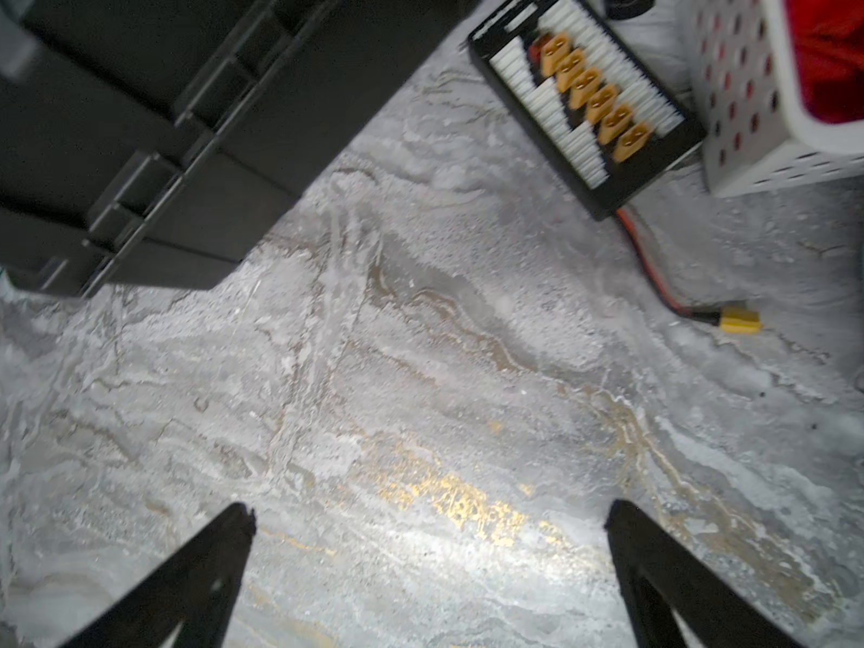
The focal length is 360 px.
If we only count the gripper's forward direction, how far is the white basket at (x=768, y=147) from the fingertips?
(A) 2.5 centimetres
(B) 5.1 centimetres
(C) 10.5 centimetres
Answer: (C) 10.5 centimetres
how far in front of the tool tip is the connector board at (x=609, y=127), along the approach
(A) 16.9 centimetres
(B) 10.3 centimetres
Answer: (A) 16.9 centimetres
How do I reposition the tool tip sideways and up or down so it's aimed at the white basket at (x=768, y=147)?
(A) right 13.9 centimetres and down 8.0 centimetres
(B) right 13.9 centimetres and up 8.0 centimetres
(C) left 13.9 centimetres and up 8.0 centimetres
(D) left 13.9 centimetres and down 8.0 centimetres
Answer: (B) right 13.9 centimetres and up 8.0 centimetres
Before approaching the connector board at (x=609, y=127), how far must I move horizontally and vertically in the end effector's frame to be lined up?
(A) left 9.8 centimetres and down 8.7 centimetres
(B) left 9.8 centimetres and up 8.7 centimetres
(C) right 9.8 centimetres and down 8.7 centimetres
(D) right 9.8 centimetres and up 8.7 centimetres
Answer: (D) right 9.8 centimetres and up 8.7 centimetres
